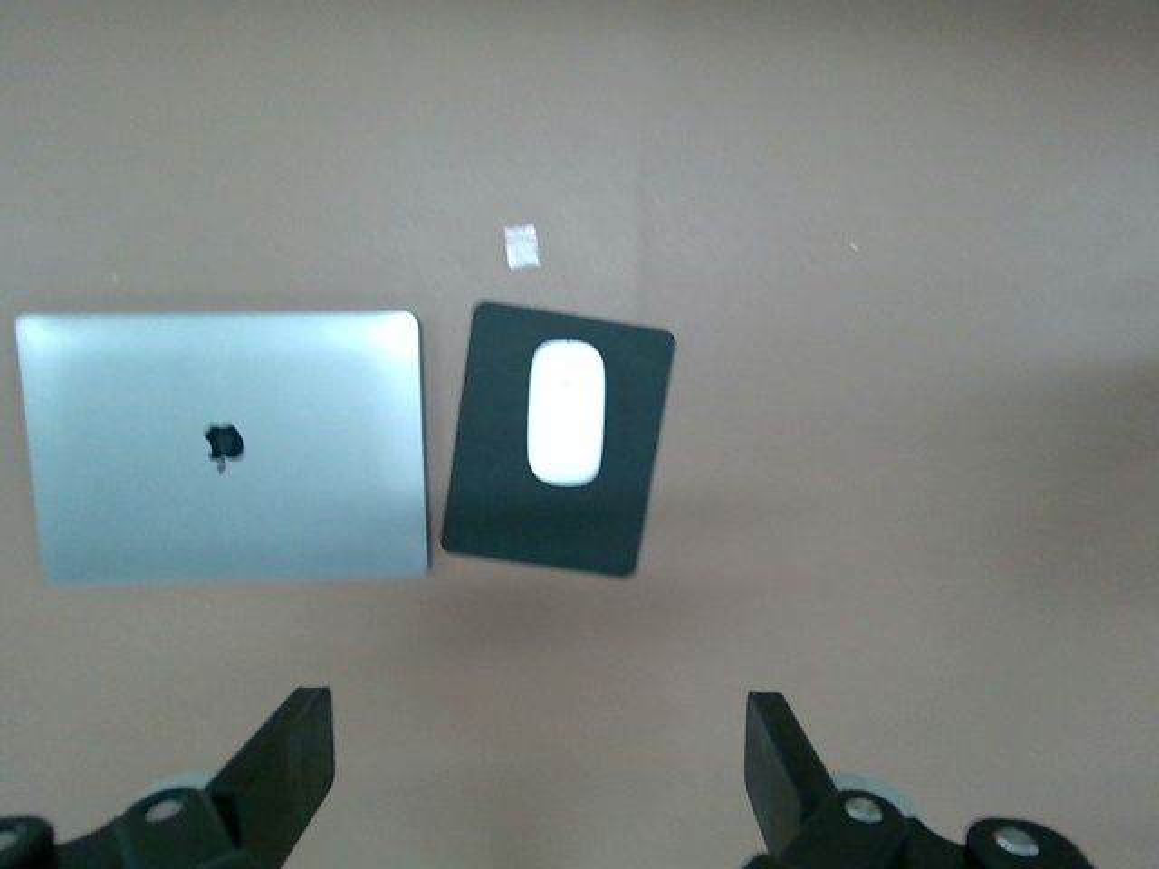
[request] The white mouse length?
[reply] Maybe 118 millimeters.
[request] how long is the silver laptop
[reply] Estimated 307 millimeters.
[request] Tell me how far into the scene the silver laptop sits, measured from the camera.
[reply] Depth: 547 millimeters.
[request] Give me the range from the camera to the small pale scrap.
[reply] 547 millimeters.
[request] Can you estimate how wide the silver laptop actually is?
[reply] Something like 211 millimeters.
[request] teleop here, will the white mouse fit between the pads at 100 millimeters open?
[reply] yes
[request] Let me know the depth of the white mouse.
[reply] About 562 millimeters from the camera.
